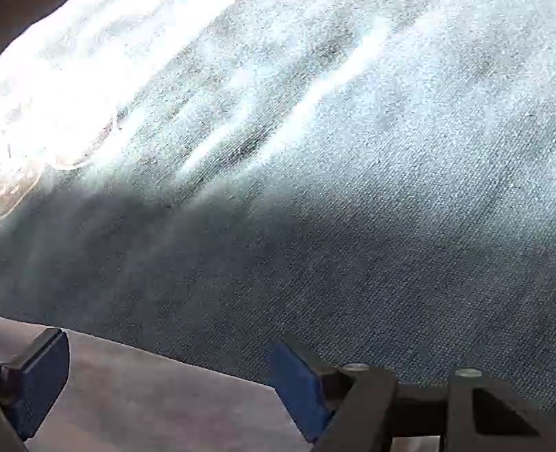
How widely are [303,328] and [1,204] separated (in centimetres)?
23.4

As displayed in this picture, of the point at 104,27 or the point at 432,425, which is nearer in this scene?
the point at 432,425

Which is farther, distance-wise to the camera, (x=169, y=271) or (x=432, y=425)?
(x=169, y=271)

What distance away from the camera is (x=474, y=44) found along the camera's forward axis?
0.24 metres

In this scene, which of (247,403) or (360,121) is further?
(360,121)

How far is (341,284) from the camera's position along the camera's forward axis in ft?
0.68

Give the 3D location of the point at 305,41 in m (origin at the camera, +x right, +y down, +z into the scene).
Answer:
(0.019, -0.107, 0.286)

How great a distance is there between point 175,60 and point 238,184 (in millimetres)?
122

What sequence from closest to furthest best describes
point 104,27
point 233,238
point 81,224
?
point 233,238
point 81,224
point 104,27

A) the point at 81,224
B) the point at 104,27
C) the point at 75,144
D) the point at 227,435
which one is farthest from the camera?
the point at 104,27

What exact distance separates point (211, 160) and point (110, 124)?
9.1cm

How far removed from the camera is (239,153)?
25.9 centimetres

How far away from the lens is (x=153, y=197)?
0.864 feet

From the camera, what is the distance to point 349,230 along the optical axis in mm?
217

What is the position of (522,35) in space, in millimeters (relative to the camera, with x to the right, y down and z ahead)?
(136, -98, 237)

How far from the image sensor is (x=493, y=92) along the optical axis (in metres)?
0.23

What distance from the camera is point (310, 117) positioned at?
25.6 cm

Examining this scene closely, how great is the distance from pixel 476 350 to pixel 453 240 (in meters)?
0.05

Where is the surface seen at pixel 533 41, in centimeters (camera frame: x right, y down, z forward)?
(14.0, -9.4, 23.3)

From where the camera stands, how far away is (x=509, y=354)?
6.66 inches

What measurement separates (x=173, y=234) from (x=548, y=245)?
6.78 inches

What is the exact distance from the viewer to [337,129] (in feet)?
0.81

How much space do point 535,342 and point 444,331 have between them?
36 mm
